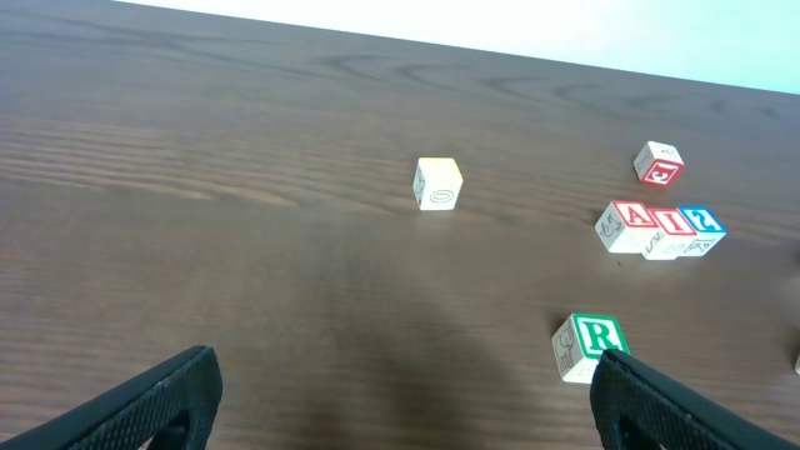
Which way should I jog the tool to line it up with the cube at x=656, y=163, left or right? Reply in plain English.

From what I can see, right.

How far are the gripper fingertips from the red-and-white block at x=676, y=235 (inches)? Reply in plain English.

12.0 inches in a straight line.

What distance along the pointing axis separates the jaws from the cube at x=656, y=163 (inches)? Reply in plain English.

That'd be 12.0 inches.

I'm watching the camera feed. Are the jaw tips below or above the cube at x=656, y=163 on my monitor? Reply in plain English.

The jaw tips appear below the cube at x=656, y=163 in the shot.

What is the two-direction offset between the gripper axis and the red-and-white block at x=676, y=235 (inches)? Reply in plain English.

It's 8.3 inches right and 2.8 inches down.

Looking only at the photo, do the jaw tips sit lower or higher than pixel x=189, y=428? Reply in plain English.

The jaw tips are higher in the photo.

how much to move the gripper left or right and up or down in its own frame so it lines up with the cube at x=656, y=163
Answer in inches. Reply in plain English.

It's 9.6 inches right and 1.7 inches down.

